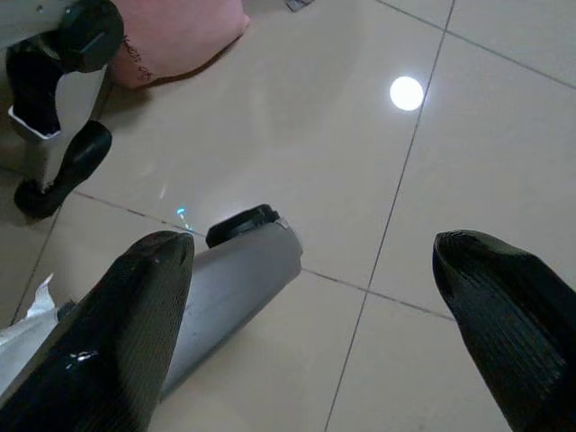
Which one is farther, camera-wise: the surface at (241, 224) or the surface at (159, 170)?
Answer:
When the surface at (241, 224) and the surface at (159, 170) are compared by camera distance, the farther is the surface at (159, 170).
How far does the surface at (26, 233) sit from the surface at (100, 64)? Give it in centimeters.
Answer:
The surface at (100, 64) and the surface at (26, 233) are 33.8 cm apart.
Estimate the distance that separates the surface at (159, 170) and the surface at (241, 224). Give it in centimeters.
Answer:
A straight line from the surface at (159, 170) to the surface at (241, 224) would be 36.4 cm long.
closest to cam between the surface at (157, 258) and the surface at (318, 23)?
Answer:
Between the surface at (157, 258) and the surface at (318, 23), the one that comes first in depth is the surface at (157, 258).
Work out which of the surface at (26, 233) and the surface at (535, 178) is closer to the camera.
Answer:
Out of the surface at (26, 233) and the surface at (535, 178), closest to the camera is the surface at (26, 233).
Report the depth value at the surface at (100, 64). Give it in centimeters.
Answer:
The surface at (100, 64) has a depth from the camera of 40.0 cm.
